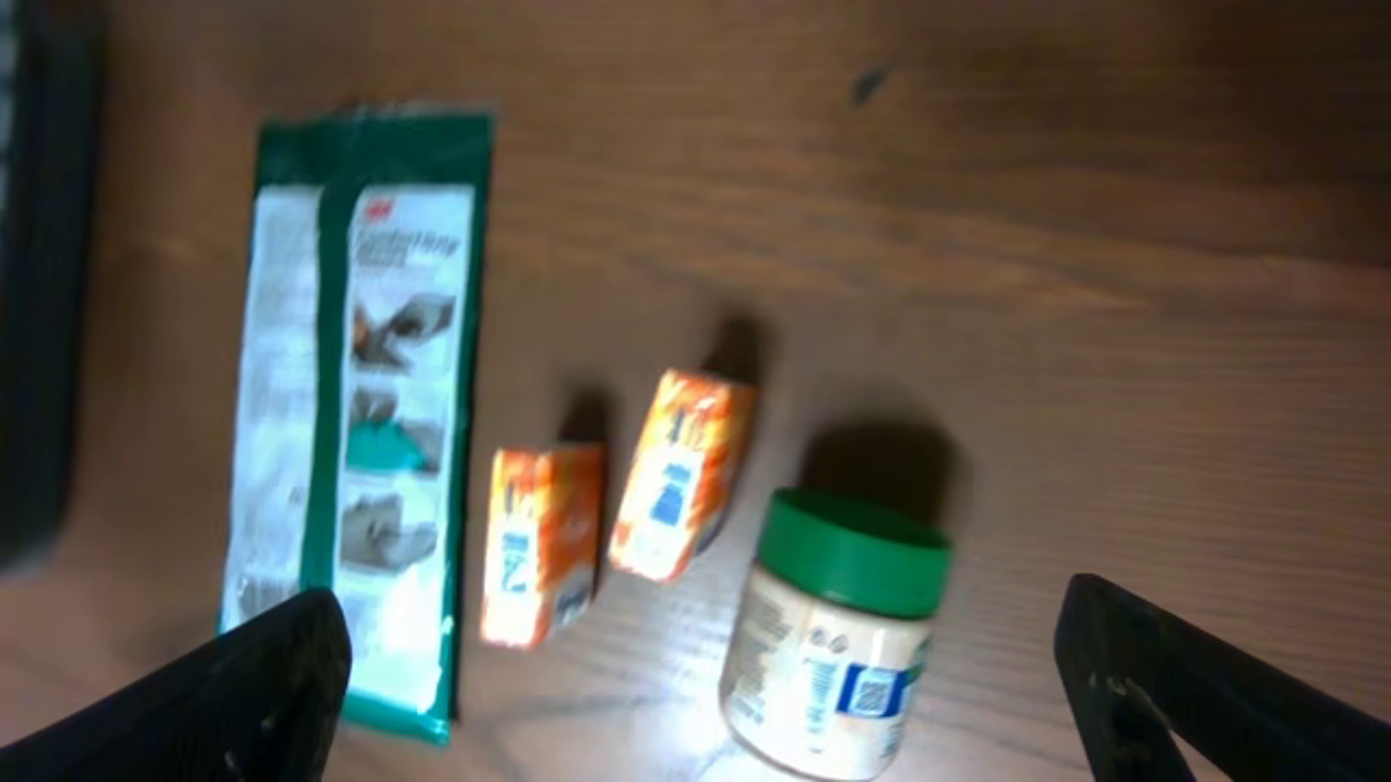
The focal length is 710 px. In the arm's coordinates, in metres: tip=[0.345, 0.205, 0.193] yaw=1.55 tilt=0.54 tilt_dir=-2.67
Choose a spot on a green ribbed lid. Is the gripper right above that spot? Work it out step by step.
Green ribbed lid: at (848, 550)
Where the gripper would land: (809, 510)
Offset right in the picture ≈ 0.013 m
Offset up in the picture ≈ -0.011 m
Picture right, in the arm's axes = (cos(yaw), sin(yaw)) = (cos(1.55), sin(1.55)) = (0.021, 1.000)
Picture up, in the arm's axes = (-sin(yaw), cos(yaw)) = (-1.000, 0.021)
Move = offset right × picture right + offset up × picture up = 0.013 × (0.021, 1.000) + (-0.011) × (-1.000, 0.021) = (0.011, 0.013) m
New position = tip + move = (0.345, 0.205) + (0.011, 0.013) = (0.356, 0.218) m
Length of the move = √(0.011² + 0.013²) = 0.017 m
Lined up (within 0.02 m)? 0.017 < 0.02, so yes
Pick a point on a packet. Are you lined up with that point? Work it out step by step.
Packet: at (359, 333)
Where the gripper would land: (809, 510)
Offset right in the picture ≈ -0.218 m
Offset up in the picture ≈ 0.068 m
Picture right, in the arm's axes = (cos(yaw), sin(yaw)) = (cos(1.55), sin(1.55)) = (0.021, 1.000)
Picture up, in the arm's axes = (-sin(yaw), cos(yaw)) = (-1.000, 0.021)
Move = offset right × picture right + offset up × picture up = -0.218 × (0.021, 1.000) + 0.068 × (-1.000, 0.021) = (-0.073, -0.217) m
New position = tip + move = (0.345, 0.205) + (-0.073, -0.217) = (0.272, -0.012) m
Length of the move = √((-0.073)² + (-0.217)²) = 0.229 m
Lined up (within 0.02 m)? 0.229 ≥ 0.02, so no
